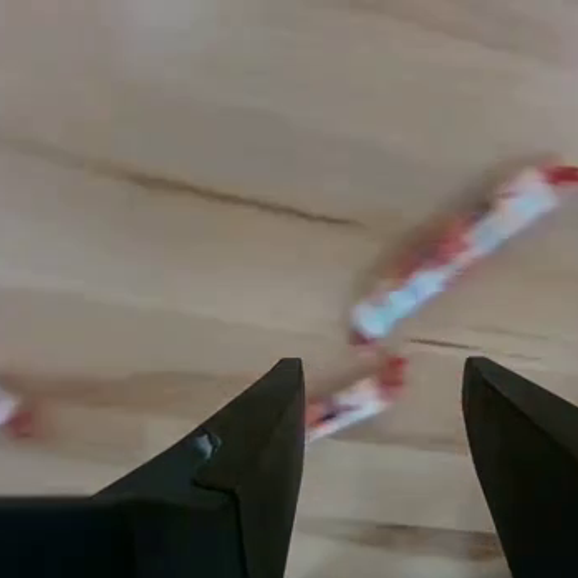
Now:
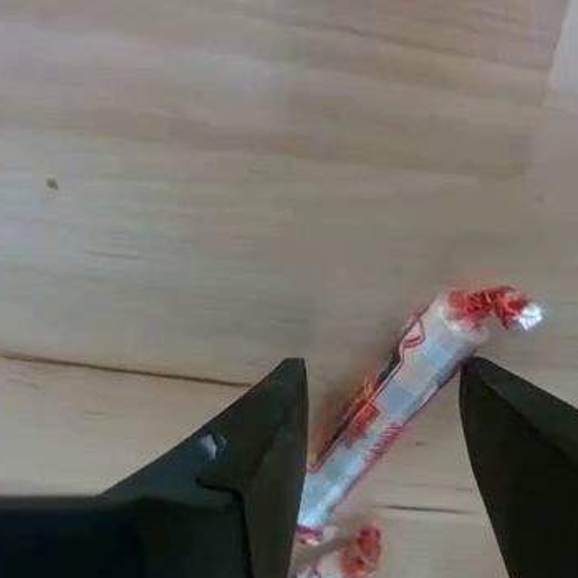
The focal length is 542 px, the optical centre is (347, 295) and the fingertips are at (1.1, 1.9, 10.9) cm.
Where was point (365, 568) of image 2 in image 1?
[393, 388]
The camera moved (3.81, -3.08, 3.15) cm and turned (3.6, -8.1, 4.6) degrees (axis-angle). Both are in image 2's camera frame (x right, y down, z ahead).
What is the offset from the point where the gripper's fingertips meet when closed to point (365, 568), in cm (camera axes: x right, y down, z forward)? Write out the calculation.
Match in image 1: (393, 388)
Lens distortion: small
Without the rotation = (393, 388) rotated by (-3.6, 8.1, -4.6) degrees = (482, 419)
Disparity in y = 419 - 568 = -149 px
Pixels from centre = 419 - 295 = 124 px
Depth = (focal length × move down - pixels from centre × move ahead) / disparity = (542 × (-3.08) - 124 × 3.15) / (-149) = (-1669.36 - 390.6) / (-149) = -2059.96 / (-149) = 13.8 cm
Right of the camera = (x - centre x) × depth / focal length = (365 - 347) × 13.8 / 542 = 0.5 cm
Down from the camera = (y - centre y) × depth / focal length = (568 - 295) × 13.8 / 542 = 7.0 cm
Offset = (right, down, depth) - fingertips = (0.5, 7.0, 13.8) - (1.1, 1.9, 10.9) = (-0.6, 5.1, 2.9) cm
Between the fingers? no
